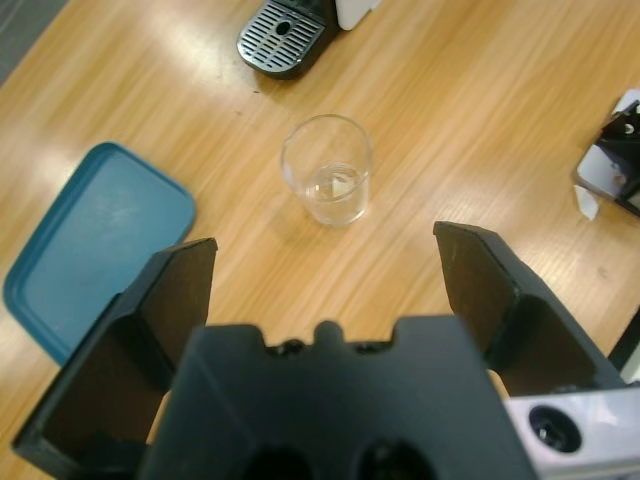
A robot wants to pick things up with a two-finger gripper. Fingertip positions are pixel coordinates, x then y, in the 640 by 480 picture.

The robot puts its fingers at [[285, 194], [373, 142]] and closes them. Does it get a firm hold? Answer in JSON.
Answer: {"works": true}

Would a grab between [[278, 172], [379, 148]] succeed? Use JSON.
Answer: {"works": true}

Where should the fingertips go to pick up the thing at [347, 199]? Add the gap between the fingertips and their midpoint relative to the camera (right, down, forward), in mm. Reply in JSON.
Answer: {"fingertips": [[281, 187], [381, 159]], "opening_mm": 89, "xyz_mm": [3, -74, 256]}

